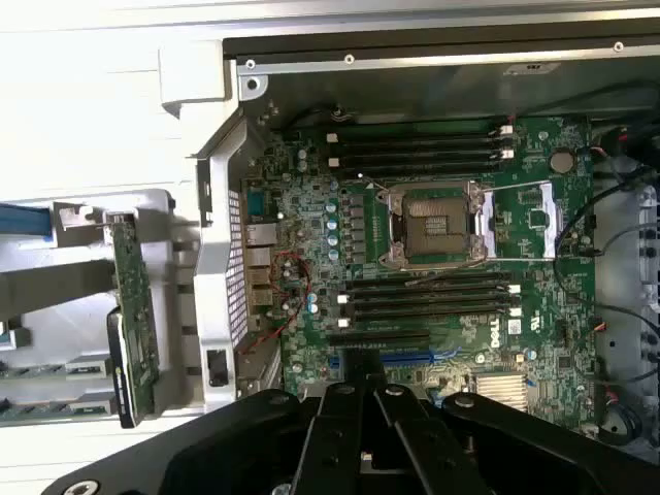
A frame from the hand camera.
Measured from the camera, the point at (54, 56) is 0.373 m away.
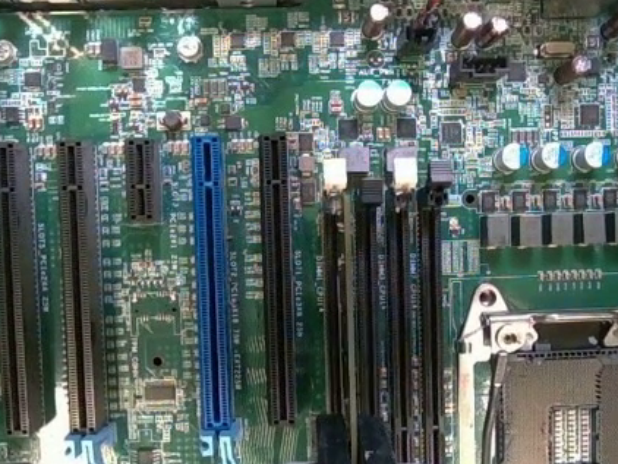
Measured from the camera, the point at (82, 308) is 0.178 m away.
